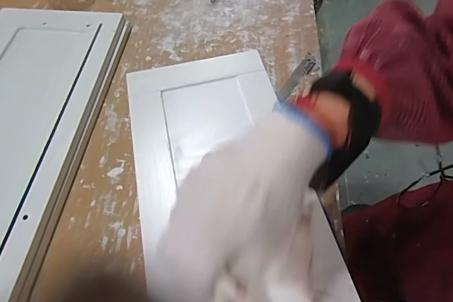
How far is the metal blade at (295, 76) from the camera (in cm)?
43.9
